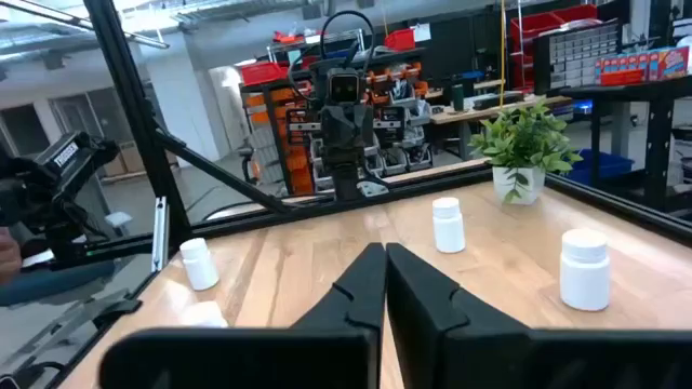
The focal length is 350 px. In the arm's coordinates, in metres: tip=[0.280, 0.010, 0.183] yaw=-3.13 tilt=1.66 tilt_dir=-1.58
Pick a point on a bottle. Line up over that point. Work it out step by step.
Bottle: at (448, 222)
Spot straight below the gripper: below the image
Gap right in the image ≈ 0.099 m
Gap up in the image ≈ 0.344 m
Image right, in the arm's axes = (cos(yaw), sin(yaw)) = (cos(-3.13), sin(-3.13)) = (-1.000, -0.012)
Image up, in the arm's axes = (-sin(yaw), cos(yaw)) = (0.012, -1.000)
Move = gap right · image right + gap up · image up = 0.099 · (-1.000, -0.012) + 0.344 · (0.012, -1.000) = (-0.095, -0.345) m
New position = tip + move = (0.280, 0.010) + (-0.095, -0.345) = (0.185, -0.335) m
Length of the move = √((-0.095)² + (-0.345)²) = 0.358 m
Lined up already (within 0.02 m)? 0.358 ≥ 0.02, so no
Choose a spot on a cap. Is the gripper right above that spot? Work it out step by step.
Cap: at (585, 242)
Spot straight below the gripper: below the image
Gap right in the image ≈ 0.185 m
Gap up in the image ≈ 0.192 m
Image right, in the arm's axes = (cos(yaw), sin(yaw)) = (cos(-3.13), sin(-3.13)) = (-1.000, -0.012)
Image up, in the arm's axes = (-sin(yaw), cos(yaw)) = (0.012, -1.000)
Move = gap right · image right + gap up · image up = 0.185 · (-1.000, -0.012) + 0.192 · (0.012, -1.000) = (-0.183, -0.194) m
New position = tip + move = (0.280, 0.010) + (-0.183, -0.194) = (0.097, -0.184) m
Length of the move = √((-0.183)² + (-0.194)²) = 0.267 m
Lined up (within 0.02 m)? 0.267 ≥ 0.02, so no
